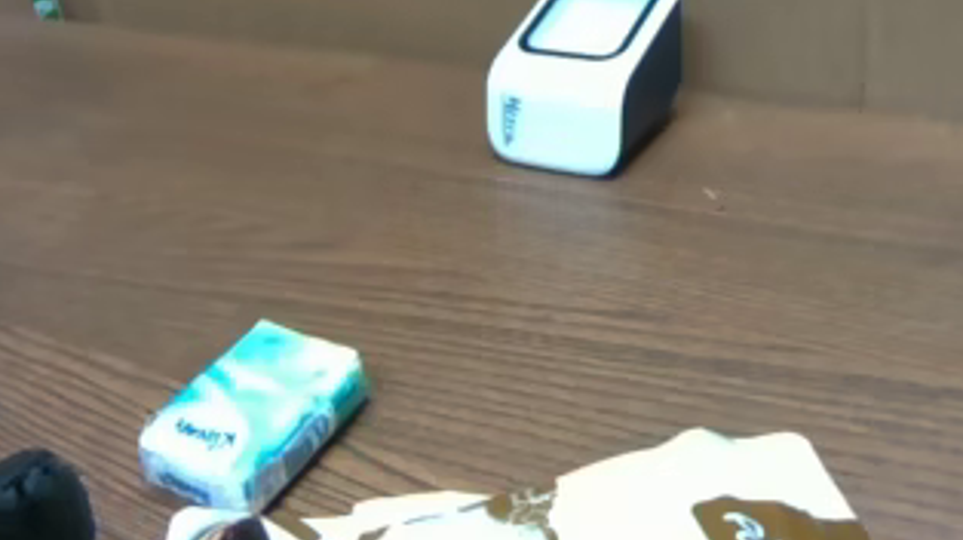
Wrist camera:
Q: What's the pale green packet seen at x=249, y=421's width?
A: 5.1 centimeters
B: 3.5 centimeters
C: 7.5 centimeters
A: C
